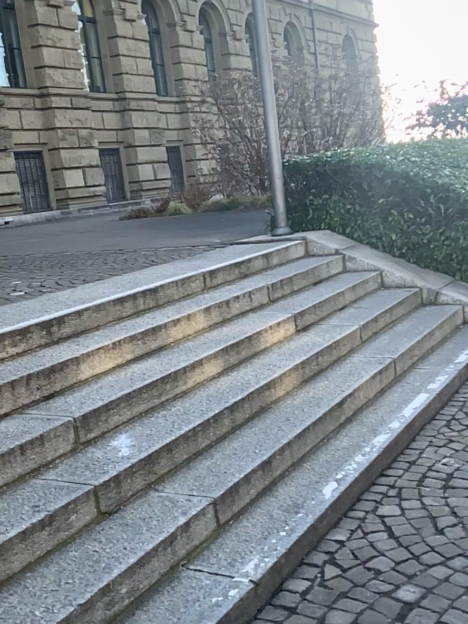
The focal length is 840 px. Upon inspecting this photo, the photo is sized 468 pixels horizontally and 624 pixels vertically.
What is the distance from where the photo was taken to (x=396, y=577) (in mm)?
3063

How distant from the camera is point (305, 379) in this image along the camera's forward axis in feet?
15.9

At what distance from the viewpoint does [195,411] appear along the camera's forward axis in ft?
13.4

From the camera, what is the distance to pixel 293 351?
483 centimetres

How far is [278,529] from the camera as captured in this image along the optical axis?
333cm

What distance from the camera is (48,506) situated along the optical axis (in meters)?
3.12

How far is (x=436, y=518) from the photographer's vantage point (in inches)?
138

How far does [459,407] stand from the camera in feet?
15.8

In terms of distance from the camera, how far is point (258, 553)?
3.13m
